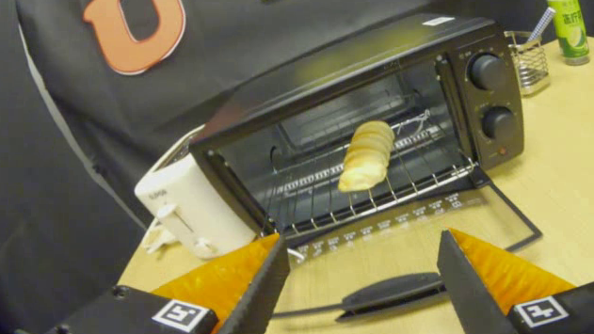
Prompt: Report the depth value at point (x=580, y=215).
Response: I'd estimate 18 centimetres.

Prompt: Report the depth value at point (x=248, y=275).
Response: I'd estimate 12 centimetres.

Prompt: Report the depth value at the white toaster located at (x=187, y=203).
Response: I'd estimate 35 centimetres.

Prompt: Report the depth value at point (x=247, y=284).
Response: I'd estimate 11 centimetres.

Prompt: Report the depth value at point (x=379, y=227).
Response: I'd estimate 33 centimetres.

